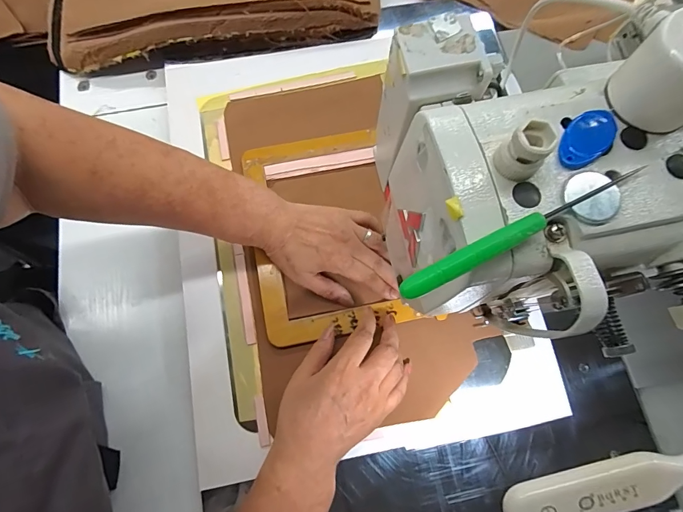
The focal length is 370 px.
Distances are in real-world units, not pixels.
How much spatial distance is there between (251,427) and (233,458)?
0.034 metres

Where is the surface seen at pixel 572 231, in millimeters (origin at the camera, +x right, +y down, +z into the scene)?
(100, -11, 160)

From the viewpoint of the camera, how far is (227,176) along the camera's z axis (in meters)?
0.348

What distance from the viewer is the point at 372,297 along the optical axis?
0.404m

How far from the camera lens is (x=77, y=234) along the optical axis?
1.431ft

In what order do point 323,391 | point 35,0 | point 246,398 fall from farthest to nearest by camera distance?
point 35,0
point 246,398
point 323,391

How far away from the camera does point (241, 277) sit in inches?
16.24

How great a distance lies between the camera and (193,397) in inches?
15.47

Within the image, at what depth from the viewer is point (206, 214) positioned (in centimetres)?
33.5

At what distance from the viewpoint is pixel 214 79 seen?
1.634 ft

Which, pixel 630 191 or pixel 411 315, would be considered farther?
pixel 411 315

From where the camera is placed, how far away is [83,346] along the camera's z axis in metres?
0.413

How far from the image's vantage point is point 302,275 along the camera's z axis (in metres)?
0.384

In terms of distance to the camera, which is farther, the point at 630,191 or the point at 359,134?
the point at 359,134

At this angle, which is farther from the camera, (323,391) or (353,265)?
(353,265)

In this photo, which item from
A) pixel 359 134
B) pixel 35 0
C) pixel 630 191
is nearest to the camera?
pixel 630 191

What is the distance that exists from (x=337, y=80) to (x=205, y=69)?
0.592ft

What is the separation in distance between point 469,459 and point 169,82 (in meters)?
0.593

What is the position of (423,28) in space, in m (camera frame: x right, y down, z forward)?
(0.044, -0.123, 0.198)

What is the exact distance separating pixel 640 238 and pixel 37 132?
36.2 centimetres

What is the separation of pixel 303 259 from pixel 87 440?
219 millimetres

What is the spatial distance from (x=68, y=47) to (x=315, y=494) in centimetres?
60.4

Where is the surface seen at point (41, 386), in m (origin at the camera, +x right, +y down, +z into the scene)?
(-0.184, 0.080, 0.225)
